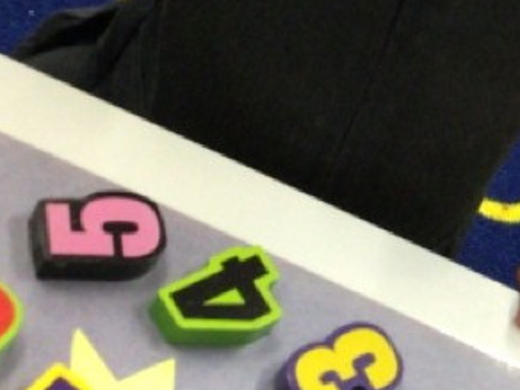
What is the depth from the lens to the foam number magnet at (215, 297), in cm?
47.3
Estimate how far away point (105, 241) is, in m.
0.468
